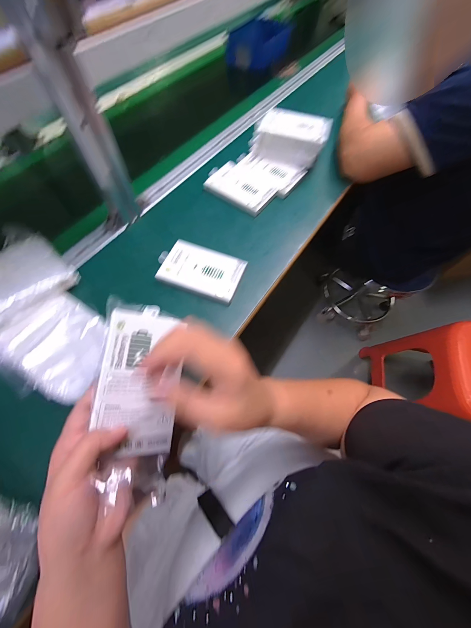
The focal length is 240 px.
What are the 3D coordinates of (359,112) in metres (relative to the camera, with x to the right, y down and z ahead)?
(0.286, -0.466, 0.549)

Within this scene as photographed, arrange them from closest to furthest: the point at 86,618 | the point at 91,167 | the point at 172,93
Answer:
the point at 86,618
the point at 91,167
the point at 172,93

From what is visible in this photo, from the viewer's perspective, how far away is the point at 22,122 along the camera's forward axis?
0.526 m

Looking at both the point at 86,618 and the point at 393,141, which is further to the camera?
the point at 393,141

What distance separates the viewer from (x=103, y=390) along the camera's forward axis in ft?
0.708

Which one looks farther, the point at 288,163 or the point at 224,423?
the point at 288,163

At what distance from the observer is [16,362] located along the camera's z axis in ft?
1.095

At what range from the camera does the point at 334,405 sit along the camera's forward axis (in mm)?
273

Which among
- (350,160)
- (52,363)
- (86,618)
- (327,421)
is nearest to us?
(86,618)

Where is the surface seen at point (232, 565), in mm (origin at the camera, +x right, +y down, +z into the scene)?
(-2, 210, 198)

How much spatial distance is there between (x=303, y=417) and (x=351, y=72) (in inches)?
31.84

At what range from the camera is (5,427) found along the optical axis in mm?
336

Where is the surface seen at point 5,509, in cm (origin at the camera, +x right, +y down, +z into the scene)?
(-25.3, 21.5, 26.0)

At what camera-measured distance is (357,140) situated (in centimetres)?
47.5

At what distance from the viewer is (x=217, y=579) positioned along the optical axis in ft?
0.628

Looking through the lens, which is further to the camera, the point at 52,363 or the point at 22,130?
the point at 22,130

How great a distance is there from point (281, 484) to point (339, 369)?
104.1 cm

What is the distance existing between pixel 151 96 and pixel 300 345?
1.015m

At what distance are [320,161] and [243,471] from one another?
2.050 feet

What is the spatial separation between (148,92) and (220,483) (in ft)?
3.078

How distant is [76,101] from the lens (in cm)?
29.1

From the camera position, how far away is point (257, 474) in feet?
1.085

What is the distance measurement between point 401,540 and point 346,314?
1.050m
